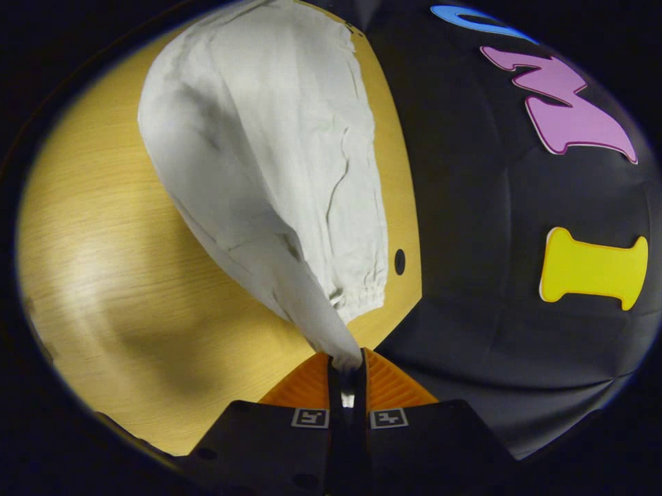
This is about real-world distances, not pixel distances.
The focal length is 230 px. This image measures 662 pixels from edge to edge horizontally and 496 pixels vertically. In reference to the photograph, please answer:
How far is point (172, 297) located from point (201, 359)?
65 millimetres

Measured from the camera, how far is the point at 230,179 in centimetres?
15.8

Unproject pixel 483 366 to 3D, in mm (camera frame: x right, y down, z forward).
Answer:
(359, 320, 357)

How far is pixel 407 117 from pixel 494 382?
2.559 feet

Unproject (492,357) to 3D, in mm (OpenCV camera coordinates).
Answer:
(372, 288, 346)

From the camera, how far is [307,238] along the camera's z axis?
0.727 ft

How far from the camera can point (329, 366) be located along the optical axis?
102mm

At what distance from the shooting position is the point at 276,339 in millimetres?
197

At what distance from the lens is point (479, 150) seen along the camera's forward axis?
1.077 ft

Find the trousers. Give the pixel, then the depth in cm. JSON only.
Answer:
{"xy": [270, 151], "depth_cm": 18.9}

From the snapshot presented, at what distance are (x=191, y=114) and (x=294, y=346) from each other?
0.889 ft

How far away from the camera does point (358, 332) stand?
1.009 feet

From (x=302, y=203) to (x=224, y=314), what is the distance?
14.1 cm

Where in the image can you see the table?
(105,275)

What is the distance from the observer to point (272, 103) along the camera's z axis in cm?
18.1

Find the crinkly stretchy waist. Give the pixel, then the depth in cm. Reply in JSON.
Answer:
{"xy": [360, 296], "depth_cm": 28.2}

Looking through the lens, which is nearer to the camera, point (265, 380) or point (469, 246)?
point (265, 380)

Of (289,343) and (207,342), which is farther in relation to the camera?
(289,343)

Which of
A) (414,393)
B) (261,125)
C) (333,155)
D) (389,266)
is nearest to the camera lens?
(414,393)

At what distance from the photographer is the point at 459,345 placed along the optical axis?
0.44 meters
